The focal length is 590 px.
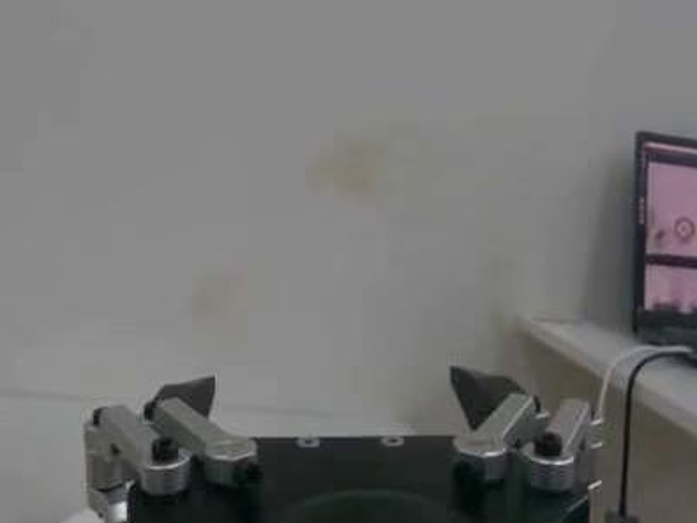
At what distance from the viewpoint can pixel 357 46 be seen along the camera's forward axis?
0.67 m

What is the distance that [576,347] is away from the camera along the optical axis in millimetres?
645

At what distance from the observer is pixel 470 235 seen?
2.426 ft

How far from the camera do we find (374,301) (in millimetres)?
732

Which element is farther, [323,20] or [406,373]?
[406,373]

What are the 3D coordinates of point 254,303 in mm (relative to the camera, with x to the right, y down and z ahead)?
(-114, 50, 704)

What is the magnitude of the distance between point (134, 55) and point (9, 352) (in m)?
0.37

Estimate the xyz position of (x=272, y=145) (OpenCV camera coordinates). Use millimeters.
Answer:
(-89, -135, 674)

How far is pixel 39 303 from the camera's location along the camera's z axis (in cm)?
65.8

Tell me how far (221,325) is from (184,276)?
0.07 m

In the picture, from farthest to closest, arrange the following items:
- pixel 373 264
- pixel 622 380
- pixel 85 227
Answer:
pixel 373 264 → pixel 85 227 → pixel 622 380

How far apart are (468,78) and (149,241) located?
424 millimetres

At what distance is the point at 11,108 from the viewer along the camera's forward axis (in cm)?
61.5

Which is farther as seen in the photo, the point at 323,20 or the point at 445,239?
the point at 445,239

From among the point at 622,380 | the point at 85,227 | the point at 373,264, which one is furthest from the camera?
the point at 373,264

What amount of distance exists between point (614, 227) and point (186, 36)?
58.0cm

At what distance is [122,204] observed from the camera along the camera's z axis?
65.5cm

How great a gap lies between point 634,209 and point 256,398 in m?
0.51

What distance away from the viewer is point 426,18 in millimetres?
680

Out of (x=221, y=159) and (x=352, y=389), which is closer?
(x=221, y=159)

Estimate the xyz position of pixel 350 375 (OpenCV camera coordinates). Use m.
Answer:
(0.001, 0.143, 0.744)

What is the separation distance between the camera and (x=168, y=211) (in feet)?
2.19

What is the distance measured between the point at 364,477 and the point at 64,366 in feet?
2.08
